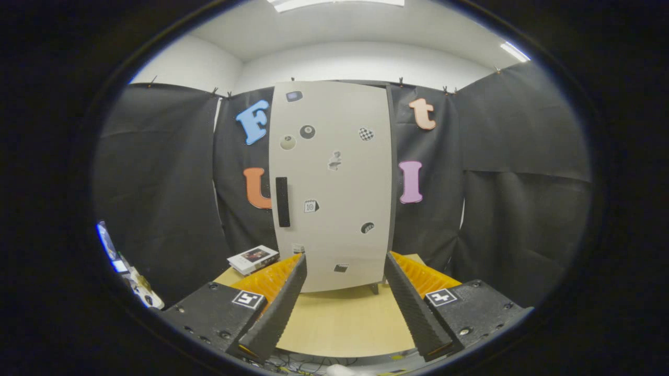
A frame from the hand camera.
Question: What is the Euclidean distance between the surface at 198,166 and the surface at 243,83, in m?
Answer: 1.019 m

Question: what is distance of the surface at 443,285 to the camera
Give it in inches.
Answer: 3.1 in

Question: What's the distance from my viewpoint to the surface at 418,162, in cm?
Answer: 99.9 cm

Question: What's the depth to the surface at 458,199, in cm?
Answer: 96.5 cm

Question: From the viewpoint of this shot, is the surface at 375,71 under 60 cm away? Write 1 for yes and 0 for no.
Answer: 0

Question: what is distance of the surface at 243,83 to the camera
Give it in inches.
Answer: 43.1 in

